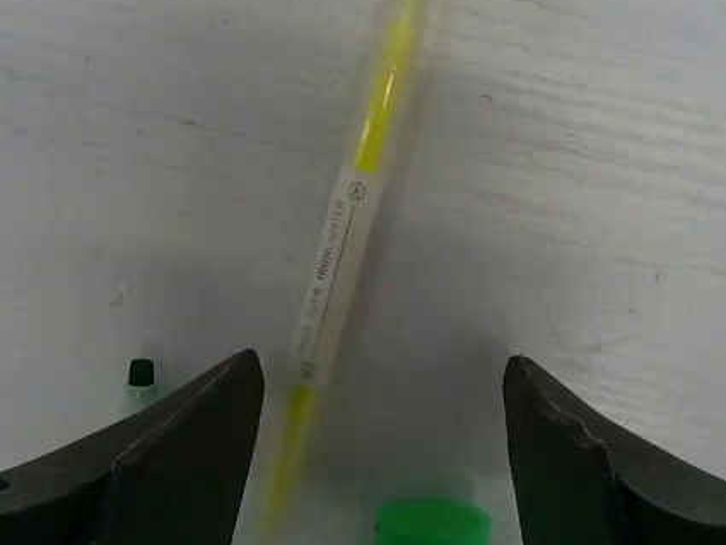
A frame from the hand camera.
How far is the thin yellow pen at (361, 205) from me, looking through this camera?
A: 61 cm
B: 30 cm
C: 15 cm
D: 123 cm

C

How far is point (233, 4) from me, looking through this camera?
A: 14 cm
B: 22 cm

A

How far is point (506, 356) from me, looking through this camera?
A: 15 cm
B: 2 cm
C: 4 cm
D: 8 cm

A

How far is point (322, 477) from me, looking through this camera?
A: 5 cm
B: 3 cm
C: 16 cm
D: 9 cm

C

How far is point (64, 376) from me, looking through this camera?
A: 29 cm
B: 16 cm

B

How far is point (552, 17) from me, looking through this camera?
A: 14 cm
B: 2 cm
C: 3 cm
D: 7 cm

A

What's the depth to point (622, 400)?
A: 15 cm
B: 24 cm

A

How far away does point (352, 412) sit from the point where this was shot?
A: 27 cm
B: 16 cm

B

